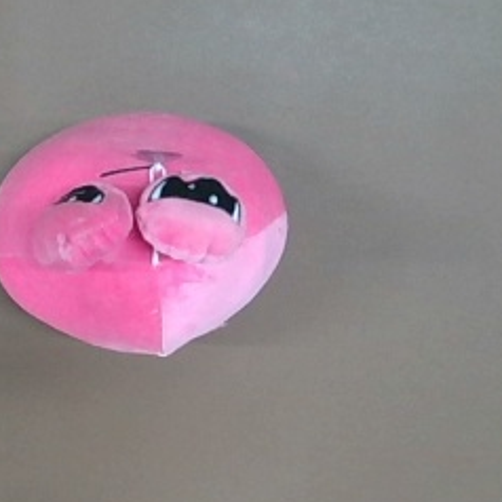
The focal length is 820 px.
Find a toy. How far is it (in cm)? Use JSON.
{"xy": [140, 224], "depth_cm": 42.7}
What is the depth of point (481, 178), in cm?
58.3
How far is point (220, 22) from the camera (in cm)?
56.9
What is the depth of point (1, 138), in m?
0.591
